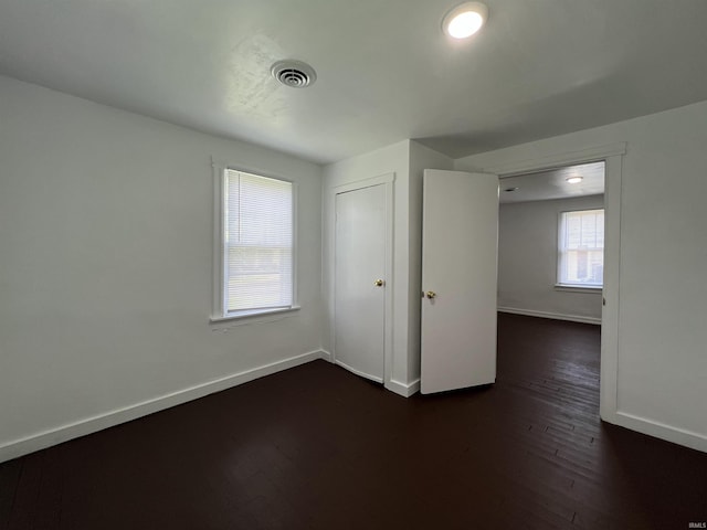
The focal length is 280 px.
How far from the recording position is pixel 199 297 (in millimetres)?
2576

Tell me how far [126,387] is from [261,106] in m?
2.39

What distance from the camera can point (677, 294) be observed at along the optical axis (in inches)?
79.8

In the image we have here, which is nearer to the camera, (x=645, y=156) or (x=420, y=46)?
(x=420, y=46)

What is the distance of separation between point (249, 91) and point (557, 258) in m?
6.36

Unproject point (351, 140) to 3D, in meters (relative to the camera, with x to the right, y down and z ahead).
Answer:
(-0.02, -1.18, 2.68)

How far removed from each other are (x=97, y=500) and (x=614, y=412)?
139 inches

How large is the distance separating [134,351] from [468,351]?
293 cm

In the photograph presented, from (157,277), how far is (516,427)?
10.2 ft

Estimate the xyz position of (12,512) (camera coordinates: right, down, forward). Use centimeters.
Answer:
(-173, 126, 143)

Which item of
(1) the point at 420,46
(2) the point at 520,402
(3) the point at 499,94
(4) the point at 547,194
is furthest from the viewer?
(4) the point at 547,194

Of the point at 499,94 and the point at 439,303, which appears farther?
the point at 439,303

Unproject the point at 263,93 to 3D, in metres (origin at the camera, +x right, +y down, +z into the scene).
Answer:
(-0.60, -1.15, 1.89)

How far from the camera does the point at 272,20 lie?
1310 mm

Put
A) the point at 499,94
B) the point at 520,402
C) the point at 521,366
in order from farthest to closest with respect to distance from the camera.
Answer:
the point at 521,366 > the point at 520,402 > the point at 499,94

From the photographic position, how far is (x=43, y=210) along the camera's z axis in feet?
6.16

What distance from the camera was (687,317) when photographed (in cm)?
199

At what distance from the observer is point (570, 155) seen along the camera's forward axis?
8.07 feet

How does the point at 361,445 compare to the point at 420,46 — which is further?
the point at 361,445

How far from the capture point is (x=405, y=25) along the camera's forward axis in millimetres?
1322

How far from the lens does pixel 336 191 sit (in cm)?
332

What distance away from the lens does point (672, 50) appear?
1.46 metres

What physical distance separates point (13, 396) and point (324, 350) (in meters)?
2.51
